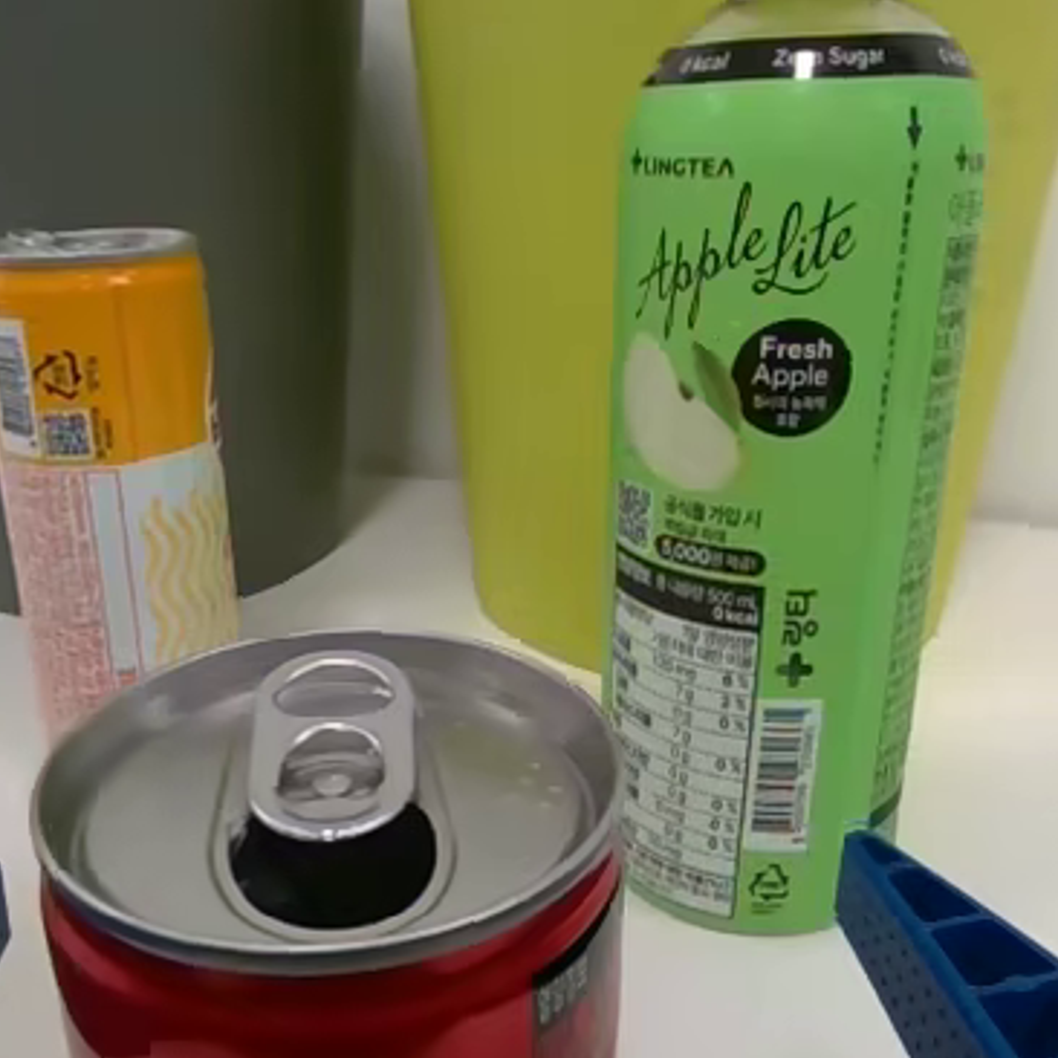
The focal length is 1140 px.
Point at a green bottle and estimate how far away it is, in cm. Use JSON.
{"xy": [787, 406], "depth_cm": 18.9}
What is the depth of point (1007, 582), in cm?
39.4
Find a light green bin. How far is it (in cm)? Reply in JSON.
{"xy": [562, 174], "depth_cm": 28.4}
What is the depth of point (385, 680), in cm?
11.3
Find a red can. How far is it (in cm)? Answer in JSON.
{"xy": [336, 1042], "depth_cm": 8.1}
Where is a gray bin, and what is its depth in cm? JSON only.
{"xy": [56, 174], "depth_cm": 32.2}
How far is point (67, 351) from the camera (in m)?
0.240
